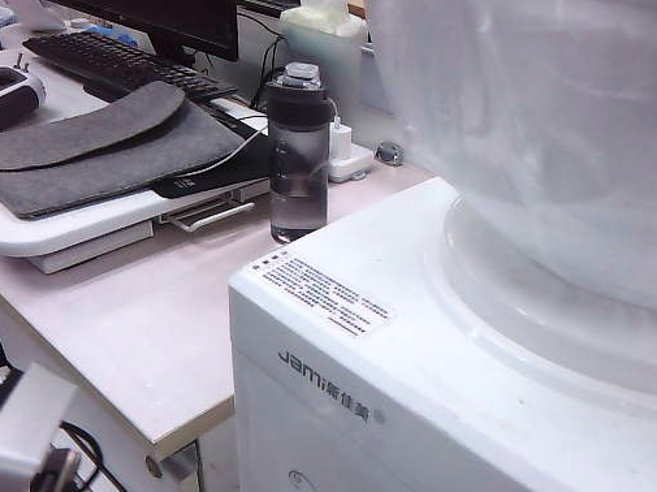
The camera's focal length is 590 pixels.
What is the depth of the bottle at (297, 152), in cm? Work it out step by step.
True size ≈ 6.8 cm
Edges: (269, 152), (329, 152)
Apparent size = 329 − 269 = 60 px
Distance = focal length × true size / apparent size = 590 × 6.8 / 60 = 66.9 cm
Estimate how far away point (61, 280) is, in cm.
63.4
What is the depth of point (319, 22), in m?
0.978
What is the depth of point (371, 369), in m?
0.254
